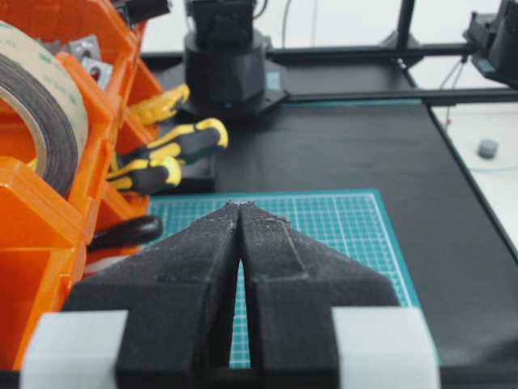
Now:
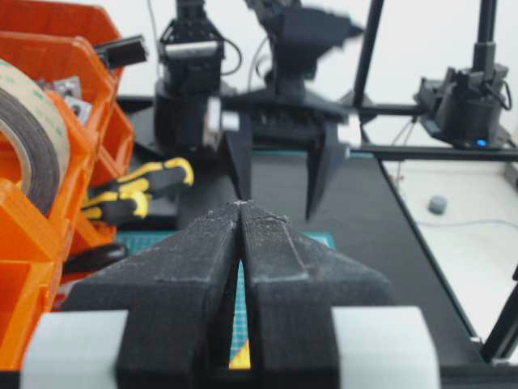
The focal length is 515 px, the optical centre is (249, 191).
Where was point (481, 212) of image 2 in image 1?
out of view
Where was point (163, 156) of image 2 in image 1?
[197, 116]
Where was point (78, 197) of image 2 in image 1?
[101, 170]
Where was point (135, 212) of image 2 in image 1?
[167, 180]
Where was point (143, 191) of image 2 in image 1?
[175, 157]
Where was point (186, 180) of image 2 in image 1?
[220, 142]
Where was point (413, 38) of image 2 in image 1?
out of view
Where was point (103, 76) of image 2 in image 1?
[123, 33]
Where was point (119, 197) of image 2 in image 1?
[149, 164]
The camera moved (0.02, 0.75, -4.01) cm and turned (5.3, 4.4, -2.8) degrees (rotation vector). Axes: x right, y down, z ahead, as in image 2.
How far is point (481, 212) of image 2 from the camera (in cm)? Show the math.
Same point in image 1: out of view, so can't triangulate
Depth by eye ≈ 192.9 cm
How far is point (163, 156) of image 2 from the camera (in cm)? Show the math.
Same point in image 1: (197, 116)
Lens distortion: small
With the camera's turn undone = (197, 116) rotated by (-5.3, -4.4, 2.8) degrees = (160, 160)
Disparity in y = 160 - 156 = 4 px, too small to triangulate
Depth by eye ≈ 73.0 cm
